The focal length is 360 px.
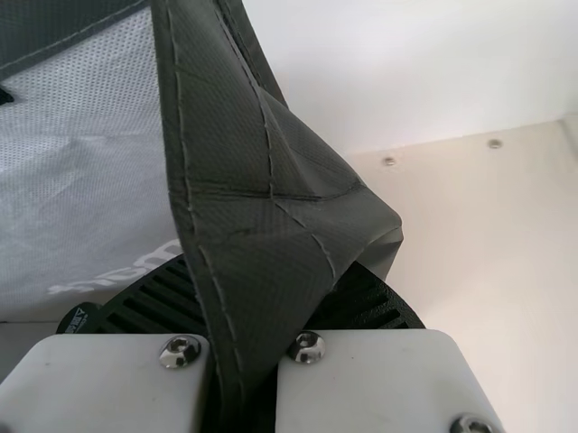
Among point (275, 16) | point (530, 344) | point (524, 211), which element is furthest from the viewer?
point (524, 211)

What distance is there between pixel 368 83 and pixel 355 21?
8.0 cm

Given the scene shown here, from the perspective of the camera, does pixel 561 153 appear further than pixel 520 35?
Yes

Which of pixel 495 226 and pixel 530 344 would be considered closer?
pixel 530 344

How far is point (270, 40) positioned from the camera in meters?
0.342

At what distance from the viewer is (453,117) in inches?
17.75

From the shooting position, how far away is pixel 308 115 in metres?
0.441

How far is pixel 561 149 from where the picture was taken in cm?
44.6

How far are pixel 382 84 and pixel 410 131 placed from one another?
9.9 cm

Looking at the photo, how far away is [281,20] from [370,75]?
117 millimetres

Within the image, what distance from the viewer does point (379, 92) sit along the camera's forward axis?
40.9cm

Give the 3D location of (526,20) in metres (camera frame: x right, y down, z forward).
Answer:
(0.224, -0.186, 0.333)

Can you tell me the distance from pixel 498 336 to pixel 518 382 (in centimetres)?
4.7

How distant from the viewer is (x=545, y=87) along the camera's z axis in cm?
40.8

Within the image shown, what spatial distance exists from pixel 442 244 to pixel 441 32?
0.774 ft

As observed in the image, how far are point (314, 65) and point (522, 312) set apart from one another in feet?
1.143

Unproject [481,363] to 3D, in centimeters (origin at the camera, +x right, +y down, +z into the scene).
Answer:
(20.4, 15.6, 37.3)

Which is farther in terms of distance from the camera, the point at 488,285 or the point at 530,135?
the point at 530,135

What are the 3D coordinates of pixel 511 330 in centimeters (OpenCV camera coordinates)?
(23.9, 12.4, 37.8)

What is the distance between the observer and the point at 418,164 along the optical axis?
19.22 inches

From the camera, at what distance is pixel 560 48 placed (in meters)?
0.362

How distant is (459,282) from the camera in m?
0.412

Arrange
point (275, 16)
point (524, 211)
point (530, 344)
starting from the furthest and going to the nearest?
point (524, 211) > point (530, 344) > point (275, 16)
